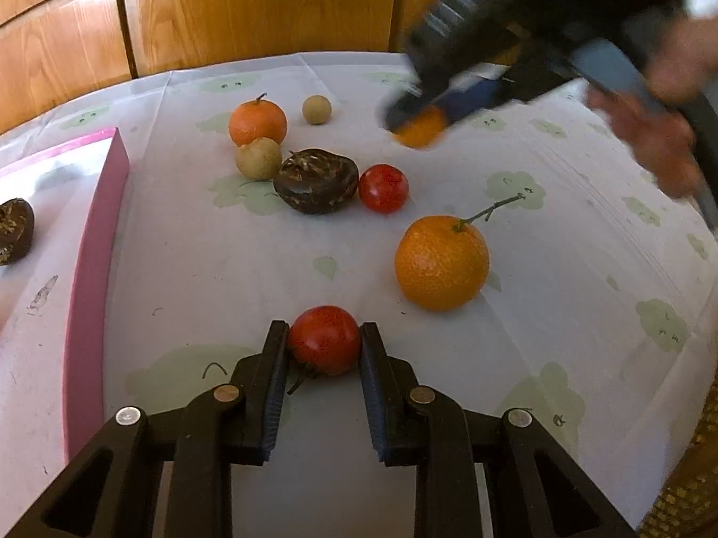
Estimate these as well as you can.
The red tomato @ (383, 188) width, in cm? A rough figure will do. The red tomato @ (383, 188): about 3 cm.
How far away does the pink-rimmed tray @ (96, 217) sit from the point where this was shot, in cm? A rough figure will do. Approximately 13 cm.
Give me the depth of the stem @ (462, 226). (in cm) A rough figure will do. I'd say 12 cm.
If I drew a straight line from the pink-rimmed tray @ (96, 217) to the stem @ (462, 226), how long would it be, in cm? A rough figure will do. approx 17 cm
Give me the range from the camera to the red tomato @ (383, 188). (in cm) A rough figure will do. 17 cm from the camera.
